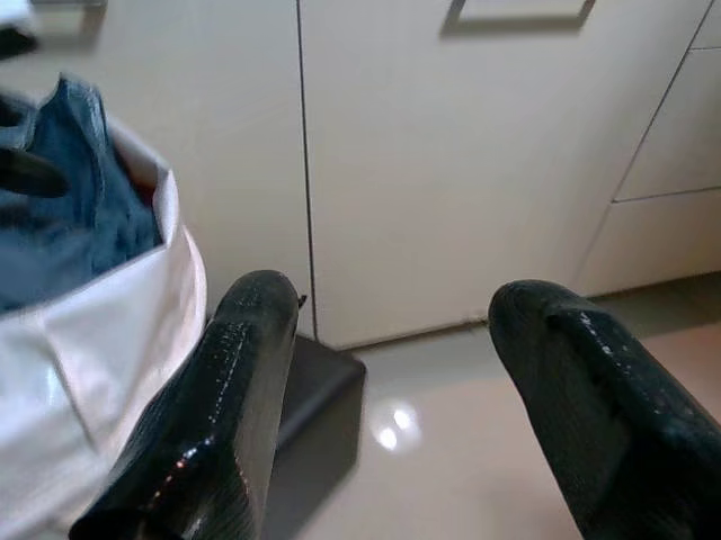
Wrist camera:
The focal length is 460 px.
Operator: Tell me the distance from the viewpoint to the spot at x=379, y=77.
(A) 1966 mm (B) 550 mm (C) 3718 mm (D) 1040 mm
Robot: B
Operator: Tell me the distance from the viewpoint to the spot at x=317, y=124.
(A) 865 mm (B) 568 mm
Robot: B
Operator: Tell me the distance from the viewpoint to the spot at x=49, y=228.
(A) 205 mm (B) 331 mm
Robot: B
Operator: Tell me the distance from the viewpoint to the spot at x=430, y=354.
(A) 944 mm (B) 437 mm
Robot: A
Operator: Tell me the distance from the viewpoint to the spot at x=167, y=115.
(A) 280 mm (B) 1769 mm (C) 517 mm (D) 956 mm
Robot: C
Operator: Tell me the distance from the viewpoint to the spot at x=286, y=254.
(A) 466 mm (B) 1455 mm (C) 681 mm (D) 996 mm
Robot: C
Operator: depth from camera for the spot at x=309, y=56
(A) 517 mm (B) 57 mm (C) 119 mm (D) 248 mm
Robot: A
